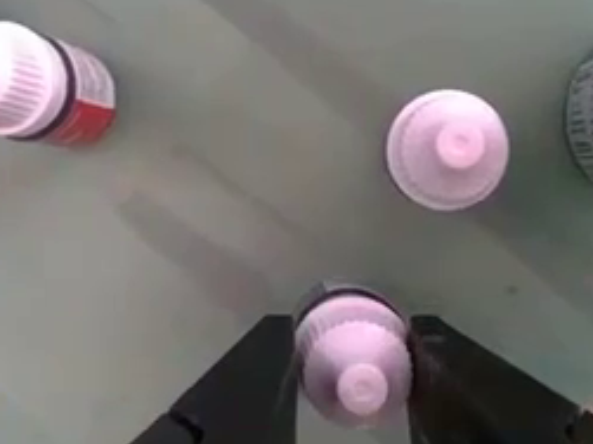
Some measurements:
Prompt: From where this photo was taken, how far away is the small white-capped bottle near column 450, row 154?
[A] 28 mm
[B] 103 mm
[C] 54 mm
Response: [B]

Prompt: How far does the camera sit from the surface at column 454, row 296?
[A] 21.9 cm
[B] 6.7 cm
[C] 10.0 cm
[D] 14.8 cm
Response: [D]

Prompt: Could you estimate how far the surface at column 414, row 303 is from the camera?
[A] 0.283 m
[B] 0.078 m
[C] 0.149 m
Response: [C]

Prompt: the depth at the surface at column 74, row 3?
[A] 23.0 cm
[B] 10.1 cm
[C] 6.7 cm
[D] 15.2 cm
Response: [D]

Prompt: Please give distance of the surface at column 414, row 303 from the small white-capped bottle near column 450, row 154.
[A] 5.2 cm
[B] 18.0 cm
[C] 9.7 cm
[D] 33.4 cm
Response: [A]

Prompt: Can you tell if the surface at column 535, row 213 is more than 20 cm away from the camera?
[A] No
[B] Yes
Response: [A]

